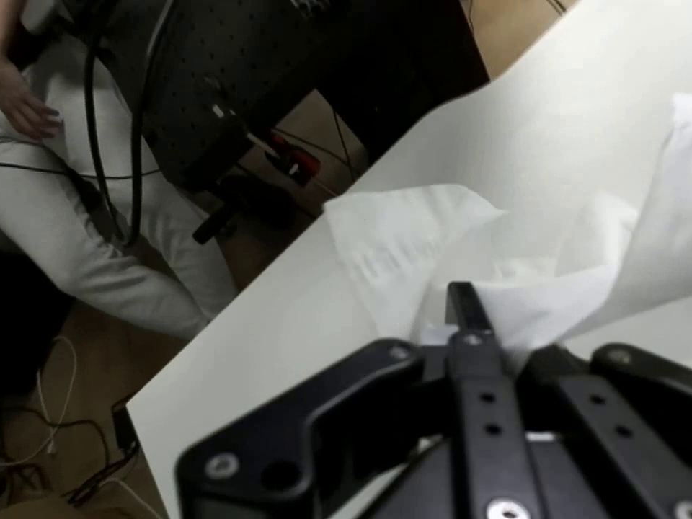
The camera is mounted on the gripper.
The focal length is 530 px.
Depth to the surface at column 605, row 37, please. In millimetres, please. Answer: About 481 millimetres
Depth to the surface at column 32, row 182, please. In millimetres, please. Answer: About 1214 millimetres
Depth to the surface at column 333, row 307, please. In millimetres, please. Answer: About 534 millimetres
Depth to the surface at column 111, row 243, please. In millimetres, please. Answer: About 1356 millimetres
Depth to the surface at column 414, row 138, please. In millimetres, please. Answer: About 547 millimetres
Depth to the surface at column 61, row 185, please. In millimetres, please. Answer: About 1256 millimetres
